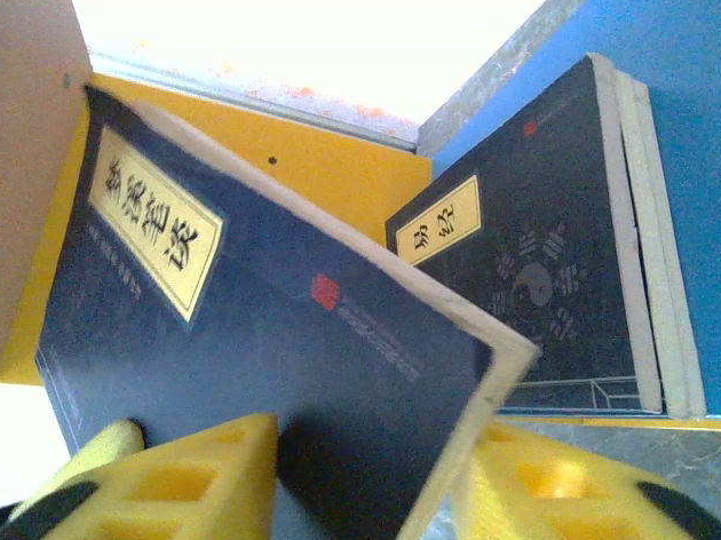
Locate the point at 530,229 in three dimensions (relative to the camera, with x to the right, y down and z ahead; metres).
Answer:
(0.072, -0.017, 0.188)

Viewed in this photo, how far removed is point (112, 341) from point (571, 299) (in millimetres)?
161

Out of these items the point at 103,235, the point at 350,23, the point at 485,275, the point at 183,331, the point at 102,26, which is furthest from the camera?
the point at 102,26

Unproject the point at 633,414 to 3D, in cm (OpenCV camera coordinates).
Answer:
(8.6, 4.6, 14.0)

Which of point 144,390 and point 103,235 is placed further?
point 103,235

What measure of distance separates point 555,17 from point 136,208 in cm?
49.6

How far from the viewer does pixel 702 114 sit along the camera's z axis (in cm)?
15.5

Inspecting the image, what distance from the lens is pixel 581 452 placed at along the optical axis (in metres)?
0.072

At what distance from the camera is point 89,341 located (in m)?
0.164

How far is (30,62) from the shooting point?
21.2cm

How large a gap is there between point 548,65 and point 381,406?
0.772ft

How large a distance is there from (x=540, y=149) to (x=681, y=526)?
0.161 meters

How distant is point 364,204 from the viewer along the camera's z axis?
0.331 meters

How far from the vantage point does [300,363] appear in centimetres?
9.1

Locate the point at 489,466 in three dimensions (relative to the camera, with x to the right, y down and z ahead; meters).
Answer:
(0.020, 0.030, 0.069)

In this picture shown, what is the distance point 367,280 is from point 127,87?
29.8 cm

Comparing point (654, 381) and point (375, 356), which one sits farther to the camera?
point (654, 381)

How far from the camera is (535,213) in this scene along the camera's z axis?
186mm

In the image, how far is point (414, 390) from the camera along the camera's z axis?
0.073 m

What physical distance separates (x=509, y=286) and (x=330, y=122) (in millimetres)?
655

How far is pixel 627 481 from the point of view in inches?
2.51

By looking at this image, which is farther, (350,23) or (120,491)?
(350,23)

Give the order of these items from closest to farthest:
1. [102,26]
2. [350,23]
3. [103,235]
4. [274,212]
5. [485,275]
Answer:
[274,212]
[103,235]
[485,275]
[350,23]
[102,26]
